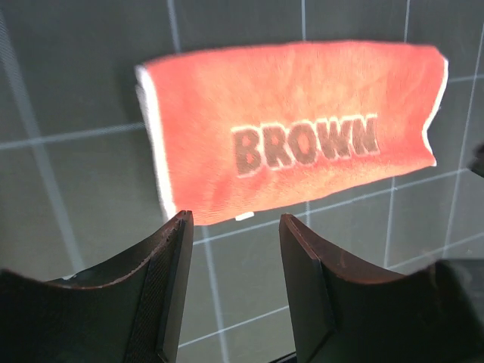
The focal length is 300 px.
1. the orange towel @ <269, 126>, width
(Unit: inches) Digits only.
5.0
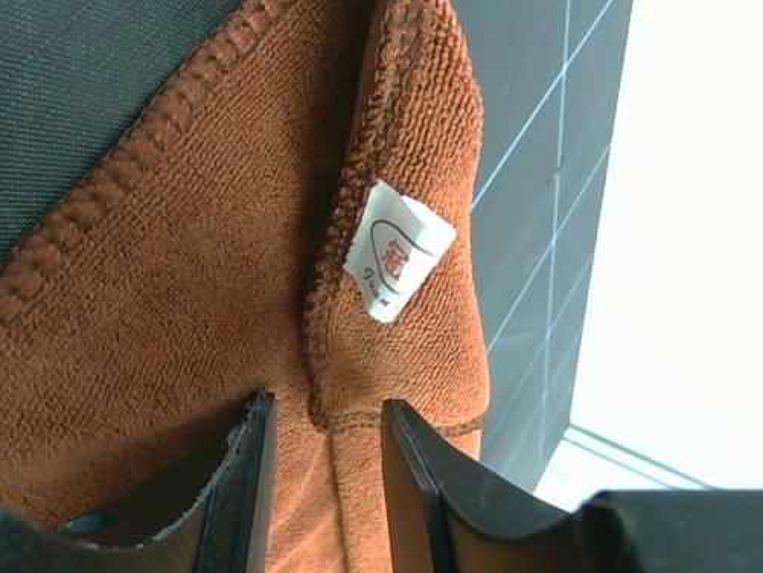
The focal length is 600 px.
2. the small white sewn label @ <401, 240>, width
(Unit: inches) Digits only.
0.7
